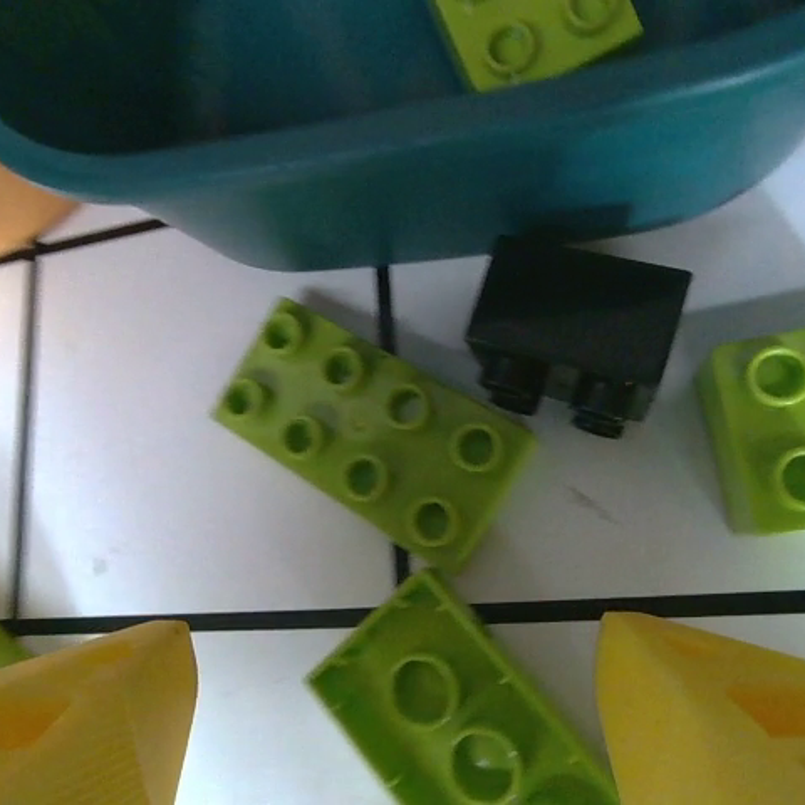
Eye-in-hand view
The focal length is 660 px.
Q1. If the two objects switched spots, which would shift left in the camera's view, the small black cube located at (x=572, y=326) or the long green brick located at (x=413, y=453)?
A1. the small black cube

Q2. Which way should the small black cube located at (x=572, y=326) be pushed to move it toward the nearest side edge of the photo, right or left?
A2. right

